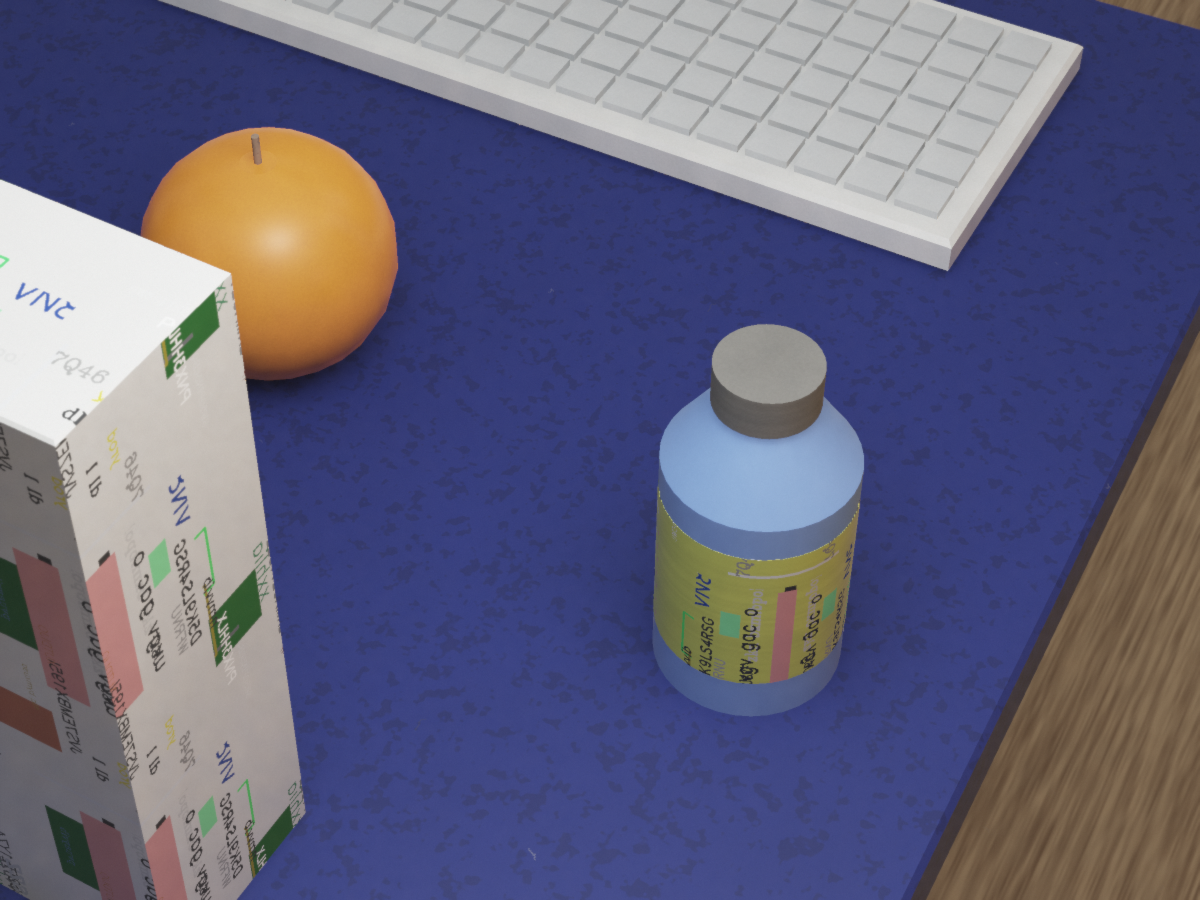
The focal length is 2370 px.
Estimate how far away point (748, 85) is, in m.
0.86
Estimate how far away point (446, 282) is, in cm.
81.1
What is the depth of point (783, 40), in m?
0.88
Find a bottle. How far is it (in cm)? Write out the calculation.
Pixel: (756, 529)
Edge pixels: (657, 515), (856, 525)
Size in pixels = √((856 − 657)² + (525 − 515)²) = 199 px
Physical size ≈ 5.4 cm
Depth = focal length × physical size / size in pixels = 2370 × 5.4 / 199 = 64.3 cm
